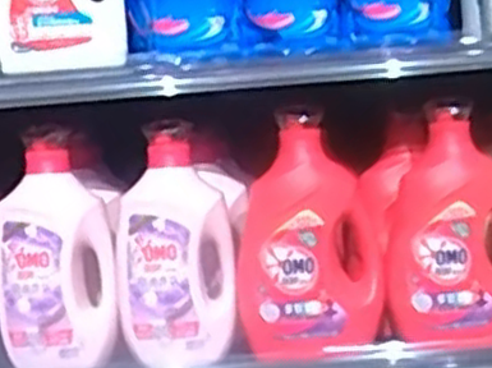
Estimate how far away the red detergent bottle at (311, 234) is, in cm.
118.5
